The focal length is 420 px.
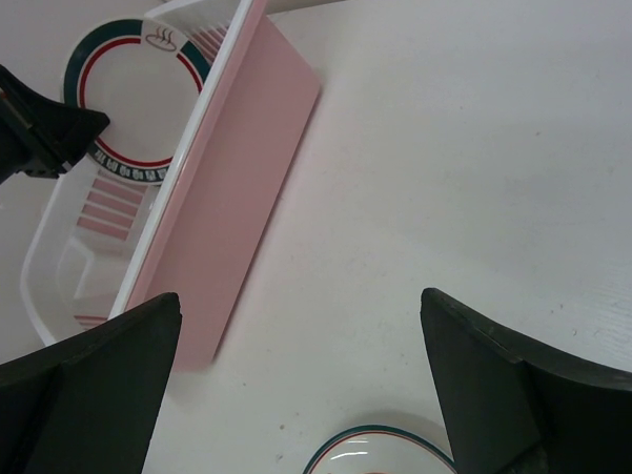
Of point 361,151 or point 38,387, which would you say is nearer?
point 38,387

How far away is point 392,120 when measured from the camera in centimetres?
42.4

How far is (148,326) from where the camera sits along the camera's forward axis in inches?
4.69

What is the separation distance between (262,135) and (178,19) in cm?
20.7

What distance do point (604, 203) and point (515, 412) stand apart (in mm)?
267

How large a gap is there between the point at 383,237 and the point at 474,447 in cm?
29.6

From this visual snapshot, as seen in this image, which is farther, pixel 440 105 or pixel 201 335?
pixel 201 335

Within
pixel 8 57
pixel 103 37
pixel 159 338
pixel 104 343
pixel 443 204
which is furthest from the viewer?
pixel 8 57

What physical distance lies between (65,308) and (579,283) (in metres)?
0.554

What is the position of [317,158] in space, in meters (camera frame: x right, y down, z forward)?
(0.001, -0.090, 0.477)

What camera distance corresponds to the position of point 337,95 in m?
0.489

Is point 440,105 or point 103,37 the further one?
point 103,37

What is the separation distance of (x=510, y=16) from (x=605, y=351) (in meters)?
0.295

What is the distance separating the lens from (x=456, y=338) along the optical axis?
110 mm

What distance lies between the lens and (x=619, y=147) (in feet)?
0.945

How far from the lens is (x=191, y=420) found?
0.482 m

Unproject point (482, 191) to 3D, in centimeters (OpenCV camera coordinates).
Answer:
(13.7, -3.7, 34.2)

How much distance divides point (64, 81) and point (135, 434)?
0.433m

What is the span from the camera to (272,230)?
1.601 feet

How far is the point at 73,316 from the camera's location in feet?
1.668

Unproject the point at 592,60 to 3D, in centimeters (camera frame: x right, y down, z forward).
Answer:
(21.1, -13.5, 31.7)

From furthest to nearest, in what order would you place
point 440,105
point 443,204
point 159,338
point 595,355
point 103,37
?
point 103,37, point 440,105, point 443,204, point 595,355, point 159,338

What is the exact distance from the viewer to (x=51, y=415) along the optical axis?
7.5cm
